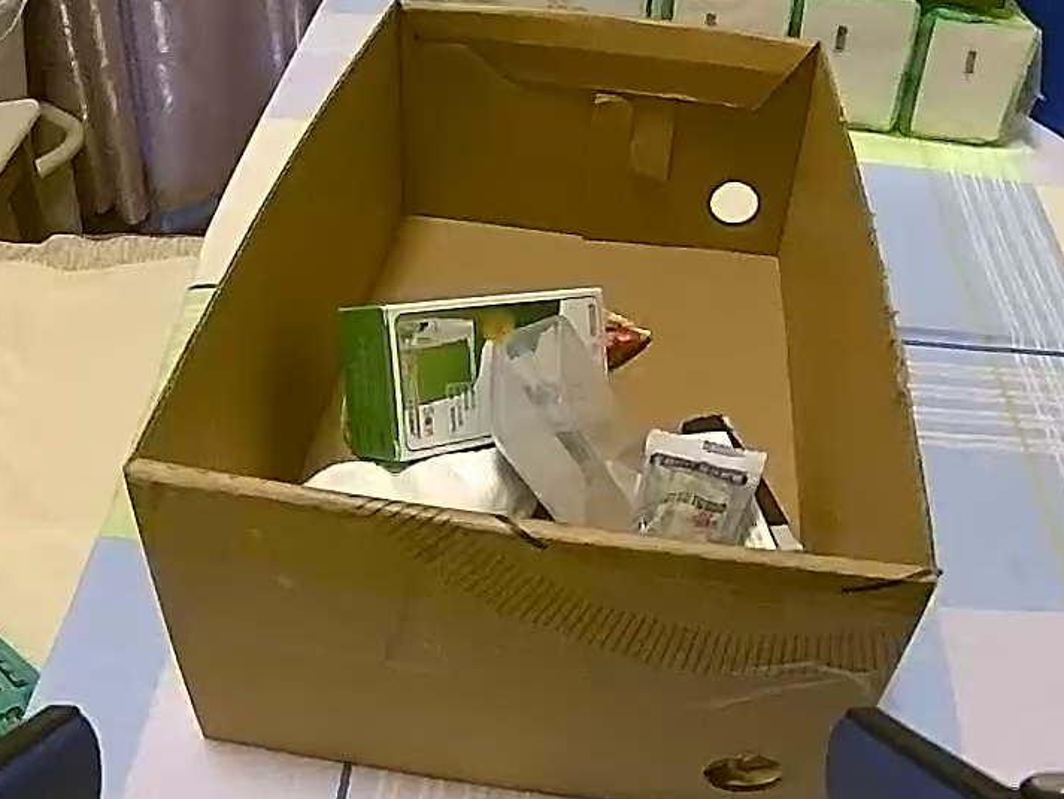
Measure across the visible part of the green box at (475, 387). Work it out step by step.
Physical span ≈ 5.5 cm
Edge pixels: (468, 297), (480, 444)
Span in pixels = sqrt((480 - 468)^2 + (444 - 297)^2) = 147 px
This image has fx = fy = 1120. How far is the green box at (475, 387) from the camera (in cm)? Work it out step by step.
Distance from the camera = focal length * physical span / span in pixels = 1120 * 5.5 / 147 = 41.9 cm
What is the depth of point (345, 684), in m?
0.333
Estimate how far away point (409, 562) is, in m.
0.288
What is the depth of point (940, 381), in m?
0.523
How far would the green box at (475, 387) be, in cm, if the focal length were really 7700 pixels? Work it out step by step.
Distance from the camera = focal length * physical span / span in pixels = 7700 * 5.5 / 147 = 288.1 cm
